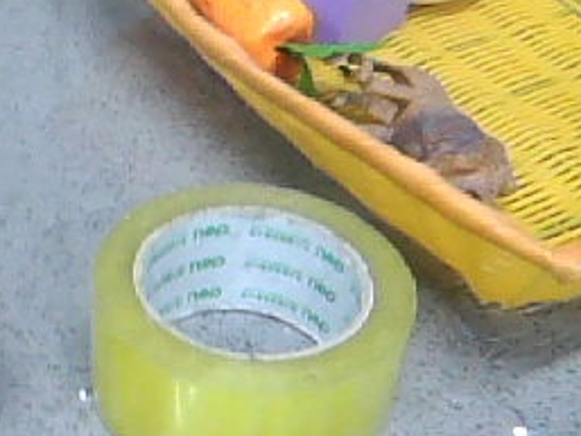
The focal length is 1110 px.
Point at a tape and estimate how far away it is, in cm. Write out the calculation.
Pixel: (222, 416)
Endpoints: (93, 338), (408, 338)
Size in pixels = 408 - 93 = 315 px
Real size ~ 10.1 cm
Distance = focal length * real size / size in pixels = 1110 * 10.1 / 315 = 35.6 cm
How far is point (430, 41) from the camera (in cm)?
58.0
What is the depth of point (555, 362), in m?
0.42
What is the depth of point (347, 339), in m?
0.35
